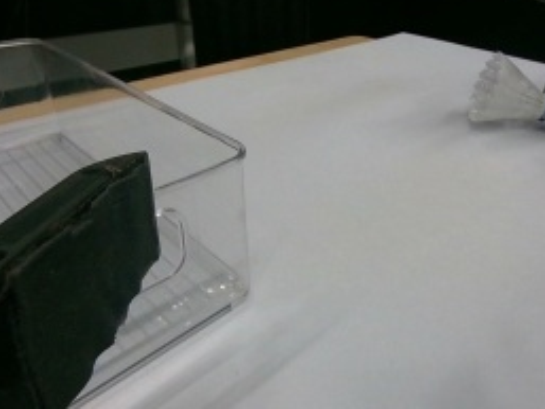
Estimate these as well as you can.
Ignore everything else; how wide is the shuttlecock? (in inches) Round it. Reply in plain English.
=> Probably around 2 in.
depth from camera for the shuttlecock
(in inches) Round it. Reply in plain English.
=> Somewhere near 16 in.
